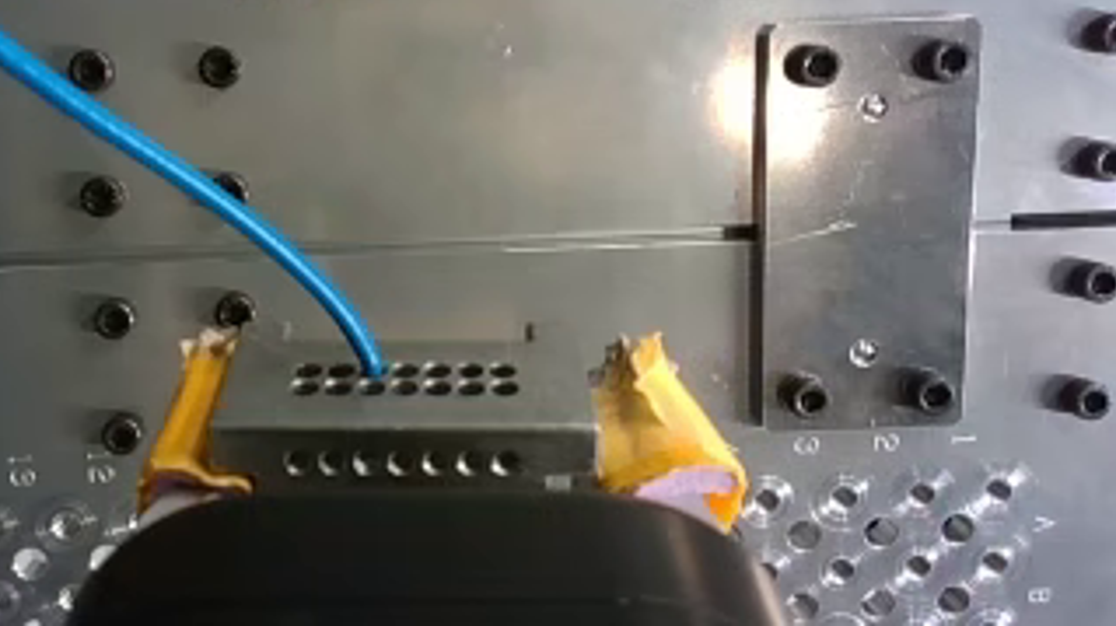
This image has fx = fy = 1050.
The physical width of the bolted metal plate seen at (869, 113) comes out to 4.9 cm.
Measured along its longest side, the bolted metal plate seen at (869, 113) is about 9.8 cm.
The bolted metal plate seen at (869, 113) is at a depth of 25.0 cm.
